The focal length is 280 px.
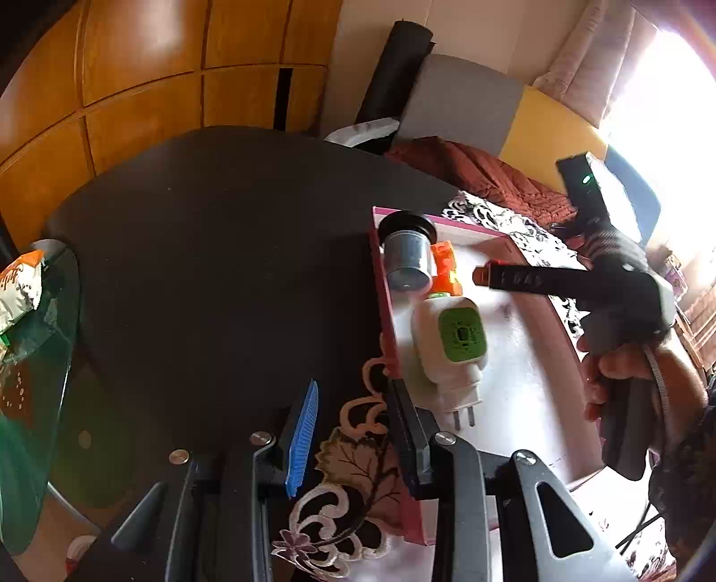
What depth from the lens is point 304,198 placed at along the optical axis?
1.071 feet

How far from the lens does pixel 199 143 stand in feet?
1.425

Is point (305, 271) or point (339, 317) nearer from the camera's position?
point (339, 317)

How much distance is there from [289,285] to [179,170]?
0.342 meters

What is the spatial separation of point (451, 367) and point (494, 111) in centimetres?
97.9

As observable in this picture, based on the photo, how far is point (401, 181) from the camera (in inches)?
16.15

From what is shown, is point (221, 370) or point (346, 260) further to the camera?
point (346, 260)

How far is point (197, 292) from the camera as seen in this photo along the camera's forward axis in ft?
0.693

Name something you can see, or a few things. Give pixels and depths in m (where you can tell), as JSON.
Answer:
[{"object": "orange plastic block", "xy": [445, 268], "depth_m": 0.235}, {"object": "black-capped clear jar", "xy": [407, 255]}, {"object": "embroidered cloth", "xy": [353, 456], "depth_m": 0.152}]

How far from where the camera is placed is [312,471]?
0.467 ft

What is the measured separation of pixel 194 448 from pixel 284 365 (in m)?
0.086

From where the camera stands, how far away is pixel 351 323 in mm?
216

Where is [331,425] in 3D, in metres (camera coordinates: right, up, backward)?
(-0.013, -0.071, -0.164)

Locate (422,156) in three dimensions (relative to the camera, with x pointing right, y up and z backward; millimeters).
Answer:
(210, 467, -708)

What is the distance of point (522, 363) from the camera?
0.708 ft

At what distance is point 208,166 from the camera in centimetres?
36.5

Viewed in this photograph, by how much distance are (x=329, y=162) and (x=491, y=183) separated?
439mm

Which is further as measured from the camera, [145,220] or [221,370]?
[145,220]
